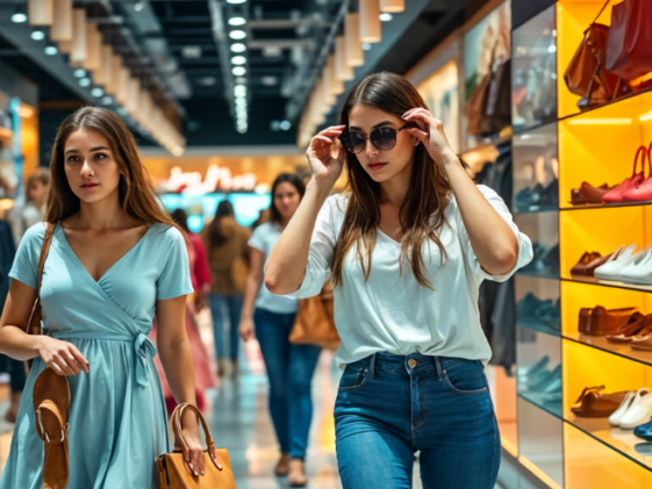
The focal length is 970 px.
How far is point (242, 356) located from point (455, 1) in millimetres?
5662

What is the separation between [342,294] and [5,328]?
0.79 meters

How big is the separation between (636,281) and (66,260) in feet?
7.36

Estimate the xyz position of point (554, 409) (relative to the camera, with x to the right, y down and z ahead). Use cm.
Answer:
(102, 74, 452)

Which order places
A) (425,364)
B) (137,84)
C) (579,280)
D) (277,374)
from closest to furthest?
(425,364), (579,280), (277,374), (137,84)

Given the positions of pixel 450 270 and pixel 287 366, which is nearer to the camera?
pixel 450 270

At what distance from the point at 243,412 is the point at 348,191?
5279mm

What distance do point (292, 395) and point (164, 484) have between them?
3.13m

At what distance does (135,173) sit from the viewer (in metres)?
2.36

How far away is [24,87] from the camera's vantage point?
10698mm

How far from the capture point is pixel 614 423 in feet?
13.2

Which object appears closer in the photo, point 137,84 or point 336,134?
point 336,134

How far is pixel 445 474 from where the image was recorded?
2.04 meters

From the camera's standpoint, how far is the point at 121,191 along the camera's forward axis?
2.39m

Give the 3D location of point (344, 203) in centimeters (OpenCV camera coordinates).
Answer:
(4, -10, 229)

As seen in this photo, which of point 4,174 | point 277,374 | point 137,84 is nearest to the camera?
point 277,374

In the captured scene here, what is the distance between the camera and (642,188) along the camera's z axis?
11.8 ft

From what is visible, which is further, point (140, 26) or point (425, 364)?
point (140, 26)

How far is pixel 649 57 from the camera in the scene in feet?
11.6

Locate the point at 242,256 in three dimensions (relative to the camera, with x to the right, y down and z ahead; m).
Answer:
(-0.76, 0.11, 8.76)

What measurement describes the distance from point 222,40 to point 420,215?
9072 millimetres

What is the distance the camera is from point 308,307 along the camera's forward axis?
5.02 meters

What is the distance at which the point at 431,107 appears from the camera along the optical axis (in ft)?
28.3
